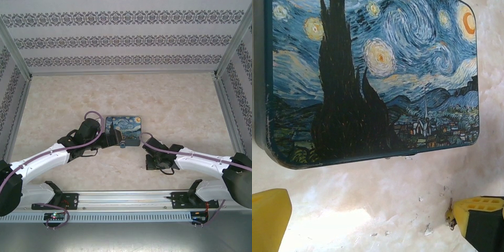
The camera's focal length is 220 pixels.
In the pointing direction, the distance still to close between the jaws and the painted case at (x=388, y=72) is 0.066 m.
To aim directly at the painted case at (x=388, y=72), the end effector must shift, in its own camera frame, up.
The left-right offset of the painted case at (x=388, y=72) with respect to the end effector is 0.006 m left.
